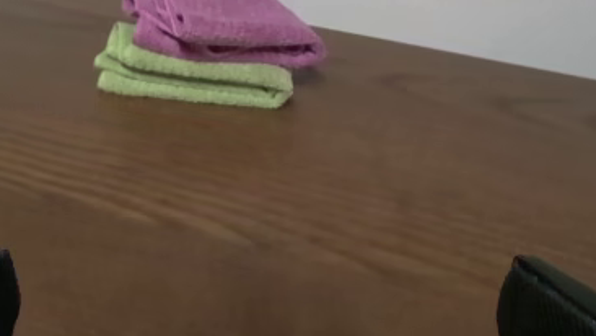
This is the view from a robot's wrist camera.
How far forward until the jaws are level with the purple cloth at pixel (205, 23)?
12.8 inches
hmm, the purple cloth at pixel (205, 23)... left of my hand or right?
left
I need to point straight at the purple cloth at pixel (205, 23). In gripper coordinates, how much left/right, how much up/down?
1.5 inches left, 2.5 inches down
